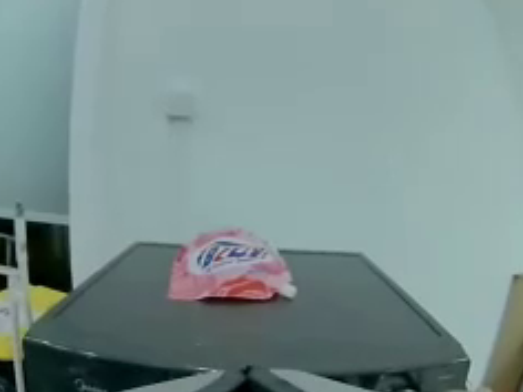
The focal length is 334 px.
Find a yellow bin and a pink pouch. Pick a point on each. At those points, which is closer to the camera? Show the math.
Yellow bin: pixel (1, 322), depth: about 87.6 cm
Pink pouch: pixel (227, 269), depth: about 57.7 cm
Compare the depths: 57.7 < 87.6
Closer to the camera: pink pouch
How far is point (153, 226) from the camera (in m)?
1.094
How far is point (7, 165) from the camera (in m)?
1.406
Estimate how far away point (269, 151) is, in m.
1.049
